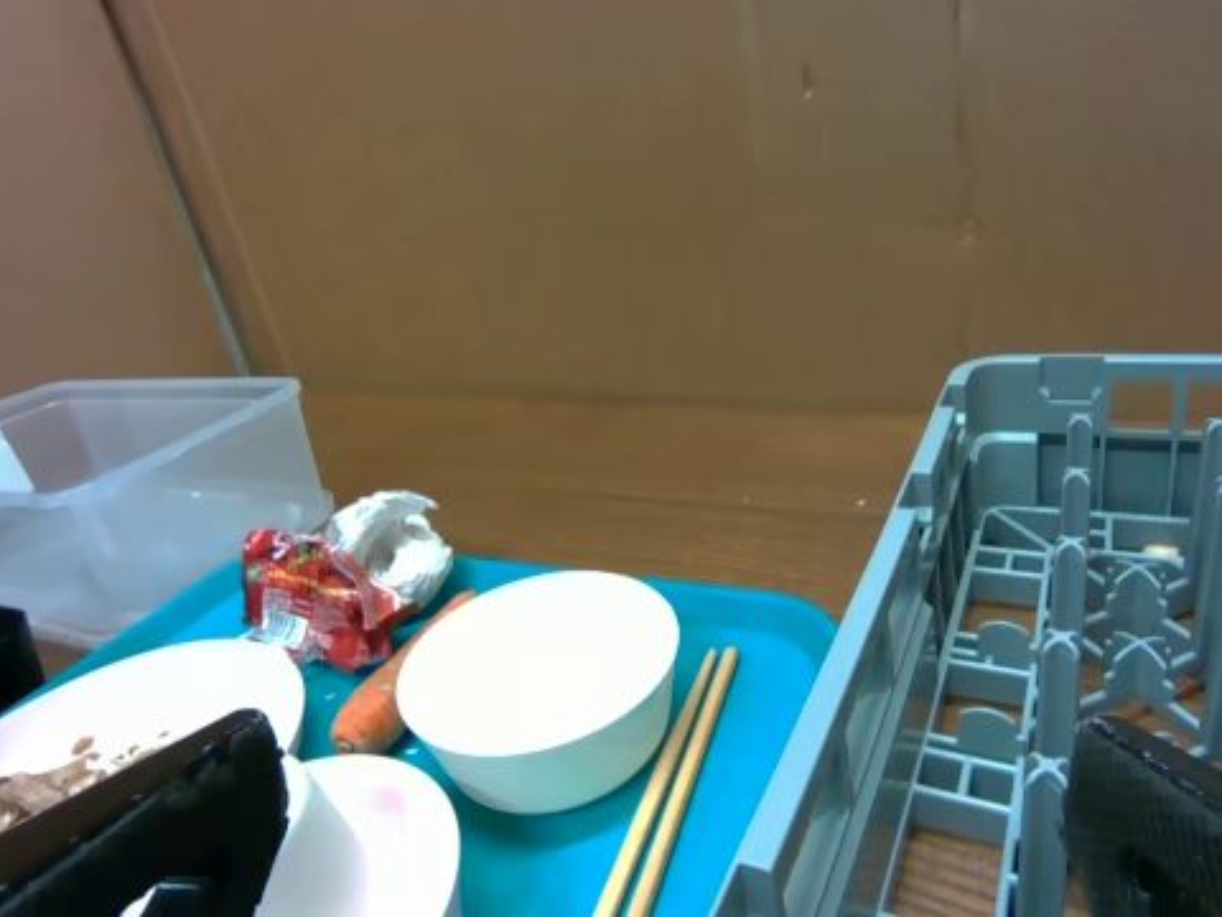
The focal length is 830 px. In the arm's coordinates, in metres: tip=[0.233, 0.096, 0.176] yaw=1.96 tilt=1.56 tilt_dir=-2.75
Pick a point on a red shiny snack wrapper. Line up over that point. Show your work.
Red shiny snack wrapper: pixel (319, 610)
Going straight down, the gripper lands: below the image
Error right in the image ≈ -0.225 m
Error up in the image ≈ 0.303 m
Image right, in the arm's axes = (cos(yaw), sin(yaw)) = (cos(1.96), sin(1.96)) = (-0.379, 0.925)
Image up, in the arm's axes = (-sin(yaw), cos(yaw)) = (-0.925, -0.379)
Move = error right * image right + error up * image up = -0.225 * (-0.379, 0.925) + 0.303 * (-0.925, -0.379) = (-0.195, -0.323) m
Goal = tip + move = (0.233, 0.096) + (-0.195, -0.323) = (0.038, -0.227) m
Length of the move = sqrt((-0.195)^2 + (-0.323)^2) = 0.377 m
Lined up before the move (within 0.02 m)? 0.377 >= 0.02, so no
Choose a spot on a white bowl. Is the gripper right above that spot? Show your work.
White bowl: pixel (535, 683)
Going straight down, the gripper lands: below the image
Error right in the image ≈ -0.082 m
Error up in the image ≈ 0.200 m
Image right, in the arm's axes = (cos(yaw), sin(yaw)) = (cos(1.96), sin(1.96)) = (-0.379, 0.925)
Image up, in the arm's axes = (-sin(yaw), cos(yaw)) = (-0.925, -0.379)
Move = error right * image right + error up * image up = -0.082 * (-0.379, 0.925) + 0.200 * (-0.925, -0.379) = (-0.154, -0.152) m
Goal = tip + move = (0.233, 0.096) + (-0.154, -0.152) = (0.079, -0.056) m
Length of the move = sqrt((-0.154)^2 + (-0.152)^2) = 0.216 m
Lined up (within 0.02 m)? 0.216 >= 0.02, so no
